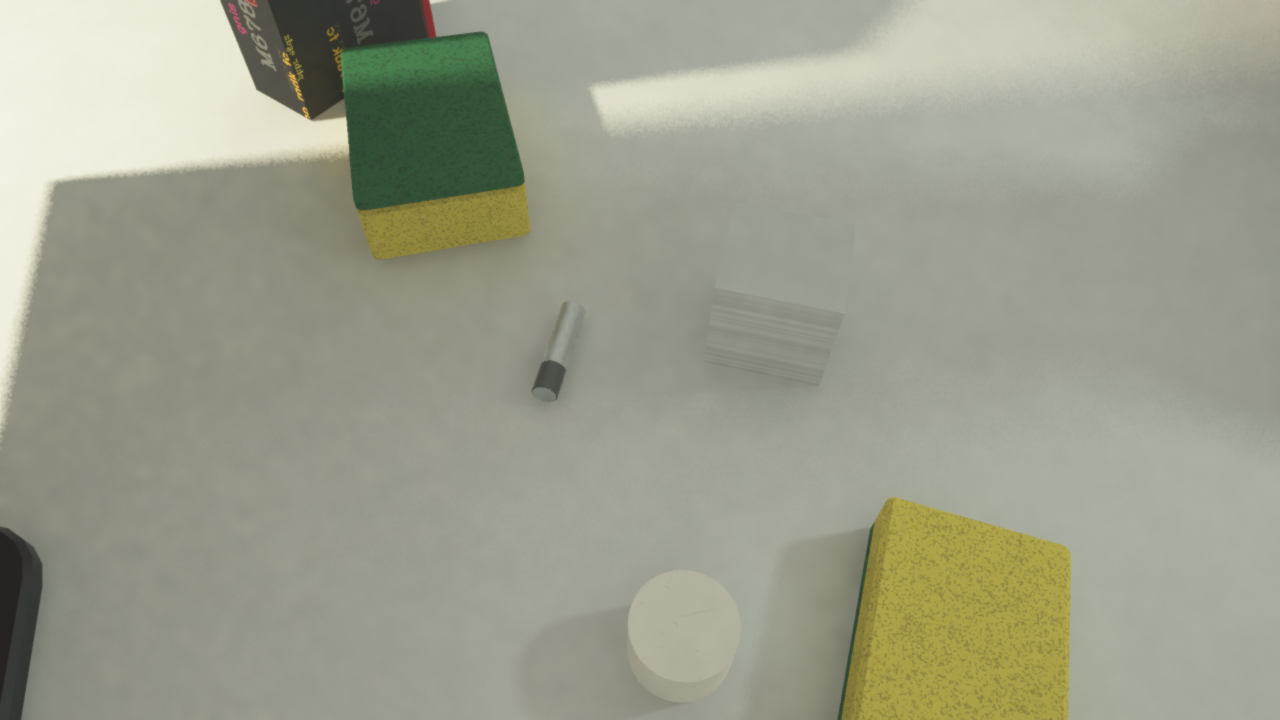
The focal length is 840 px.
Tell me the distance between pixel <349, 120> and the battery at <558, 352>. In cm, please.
Just about 14.5cm.
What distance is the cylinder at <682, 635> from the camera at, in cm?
Estimated at 25.5cm.
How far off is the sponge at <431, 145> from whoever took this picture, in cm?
That's 36.2cm.
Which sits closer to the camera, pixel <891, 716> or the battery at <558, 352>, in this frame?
Pixel <891, 716>.
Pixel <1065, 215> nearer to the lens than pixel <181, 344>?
No.
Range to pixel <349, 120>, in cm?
I'd say 37.1cm.
